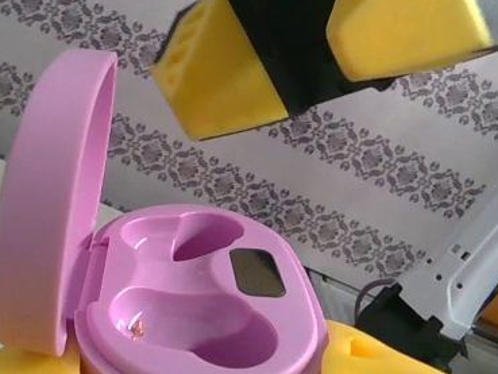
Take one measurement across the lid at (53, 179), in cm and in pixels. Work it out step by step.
True span ≈ 4.4 cm
Endpoints: (20, 347), (79, 51)
Apparent span = √((79 - 20)² + (347 - 51)²) = 302 px
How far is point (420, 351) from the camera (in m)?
0.47
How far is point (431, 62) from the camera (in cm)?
13.1
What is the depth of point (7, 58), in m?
0.76
